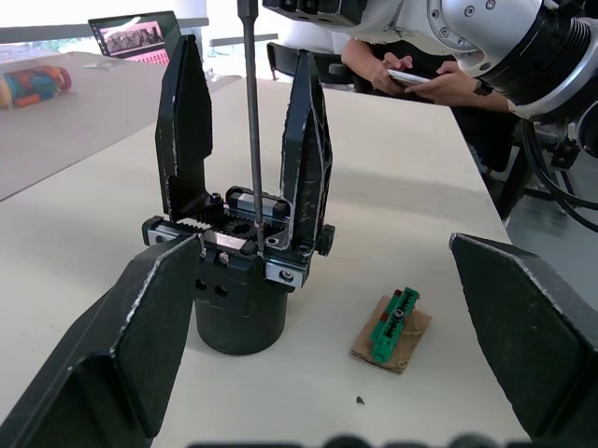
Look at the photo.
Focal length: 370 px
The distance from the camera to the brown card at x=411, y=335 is 20.5 cm.
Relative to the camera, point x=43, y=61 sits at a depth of 48.3 cm.
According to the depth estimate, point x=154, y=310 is 7.1 cm from the camera.
